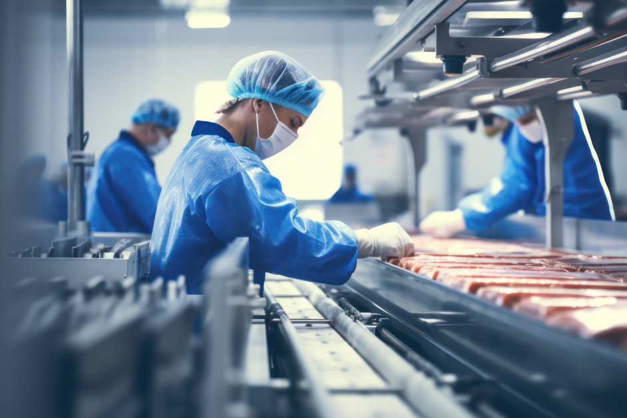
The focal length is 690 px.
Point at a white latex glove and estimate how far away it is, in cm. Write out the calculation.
Position in the image: (384, 241)
Endpoints: (358, 241), (412, 242)
Size in pixels = √((412 − 358)² + (242 − 241)²) = 54 px
Actual size ≈ 13.5 cm
Depth = focal length × actual size / size in pixels = 690 × 13.5 / 54 = 172.5 cm
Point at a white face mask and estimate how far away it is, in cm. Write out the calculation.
Position in the image: (274, 139)
Endpoints: (258, 156), (285, 124)
Size in pixels = √((285 − 258)² + (156 − 124)²) = 42 px
Actual size ≈ 10.9 cm
Depth = focal length × actual size / size in pixels = 690 × 10.9 / 42 = 179.1 cm
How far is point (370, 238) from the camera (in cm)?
169.5
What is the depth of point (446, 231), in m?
2.523
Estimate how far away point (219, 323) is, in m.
0.882
